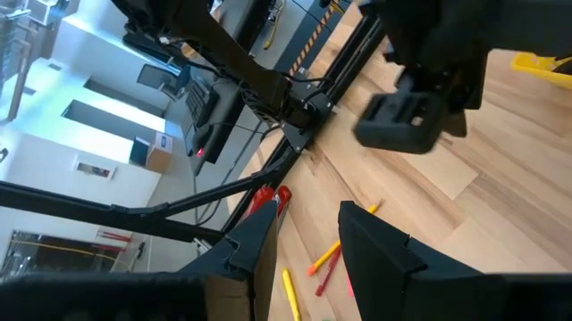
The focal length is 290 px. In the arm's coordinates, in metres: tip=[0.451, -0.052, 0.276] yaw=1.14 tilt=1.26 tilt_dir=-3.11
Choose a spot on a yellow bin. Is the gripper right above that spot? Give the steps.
Yellow bin: at (531, 63)
Going straight down, the gripper lands at: (567, 307)
Error right in the picture ≈ 0.085 m, ignoring height (the point only appears left of the landing spot because of the viewpoint)
Error up in the picture ≈ 0.196 m
Picture right, in the arm's axes = (cos(yaw), sin(yaw)) = (cos(1.14), sin(1.14)) = (0.418, 0.909)
Picture up, in the arm's axes = (-sin(yaw), cos(yaw)) = (-0.909, 0.418)
Move = error right × picture right + error up × picture up = 0.085 × (0.418, 0.909) + 0.196 × (-0.909, 0.418) = (-0.143, 0.159) m
New position = tip + move = (0.451, -0.052) + (-0.143, 0.159) = (0.308, 0.107) m
Length of the move = √((-0.143)² + 0.159²) = 0.214 m
Lined up (within 0.02 m)? 0.214 ≥ 0.02, so no
